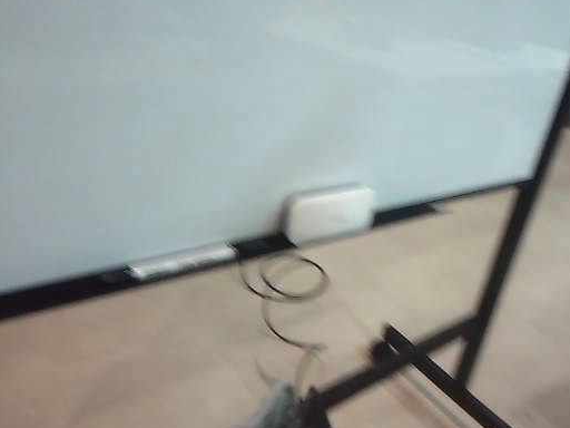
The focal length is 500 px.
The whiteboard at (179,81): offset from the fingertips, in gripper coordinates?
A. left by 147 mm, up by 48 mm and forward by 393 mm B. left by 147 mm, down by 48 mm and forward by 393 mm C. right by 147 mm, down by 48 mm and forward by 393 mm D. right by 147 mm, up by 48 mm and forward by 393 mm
B.
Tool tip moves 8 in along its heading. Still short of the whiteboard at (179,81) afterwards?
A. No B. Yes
B.
